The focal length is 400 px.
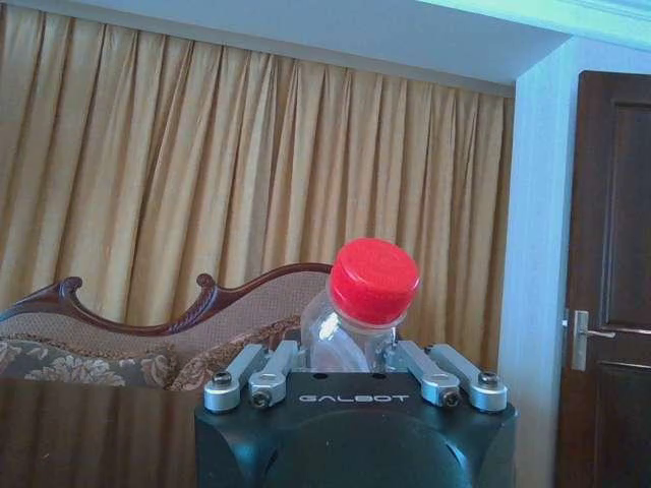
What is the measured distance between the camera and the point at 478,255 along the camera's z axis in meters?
2.572

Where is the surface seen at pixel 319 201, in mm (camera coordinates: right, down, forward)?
(-9, -277, 2460)

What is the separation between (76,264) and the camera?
7.283ft

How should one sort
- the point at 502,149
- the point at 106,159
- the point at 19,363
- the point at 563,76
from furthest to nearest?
the point at 502,149
the point at 106,159
the point at 563,76
the point at 19,363

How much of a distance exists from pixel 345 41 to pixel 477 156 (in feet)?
3.820

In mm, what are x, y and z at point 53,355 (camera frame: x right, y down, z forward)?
(-980, 398, 1443)

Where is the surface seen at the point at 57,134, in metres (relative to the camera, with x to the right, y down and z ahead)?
(-1.495, -0.636, 2.235)

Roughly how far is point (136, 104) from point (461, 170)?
204.3 cm

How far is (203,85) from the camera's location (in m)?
2.383

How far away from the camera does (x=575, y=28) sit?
182.5 centimetres

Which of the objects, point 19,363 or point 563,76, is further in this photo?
point 563,76

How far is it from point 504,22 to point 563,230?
98.1 centimetres

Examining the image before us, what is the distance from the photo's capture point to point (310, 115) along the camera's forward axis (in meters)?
2.467

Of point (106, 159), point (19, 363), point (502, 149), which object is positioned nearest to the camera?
point (19, 363)

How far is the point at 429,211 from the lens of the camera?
2570 millimetres

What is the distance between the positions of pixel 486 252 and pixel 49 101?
9.076 feet

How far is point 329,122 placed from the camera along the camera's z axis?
2502 millimetres

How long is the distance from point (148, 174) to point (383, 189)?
1410 millimetres

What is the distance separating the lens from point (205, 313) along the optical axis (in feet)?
5.848

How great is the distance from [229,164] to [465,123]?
5.122ft

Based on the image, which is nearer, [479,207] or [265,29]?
[265,29]

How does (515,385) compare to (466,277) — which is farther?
(466,277)

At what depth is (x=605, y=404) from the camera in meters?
1.561
